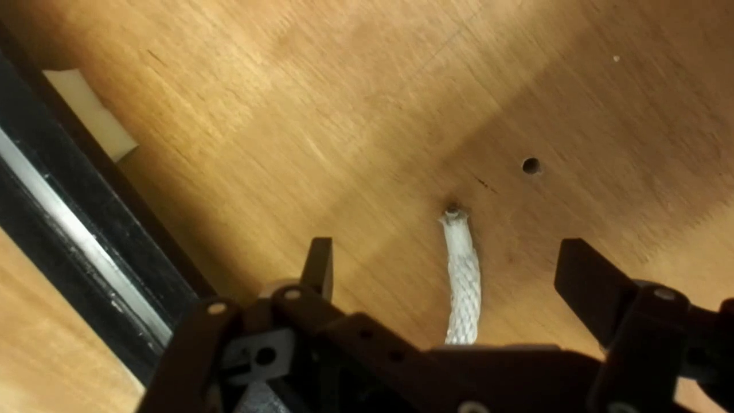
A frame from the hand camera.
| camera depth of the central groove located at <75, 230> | 0.21 meters |
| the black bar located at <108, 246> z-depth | 0.21 meters |
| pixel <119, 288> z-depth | 0.22 meters |
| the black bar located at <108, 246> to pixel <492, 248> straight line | 0.21 meters |
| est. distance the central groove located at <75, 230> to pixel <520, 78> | 0.24 meters |
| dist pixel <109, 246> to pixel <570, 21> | 0.25 meters |
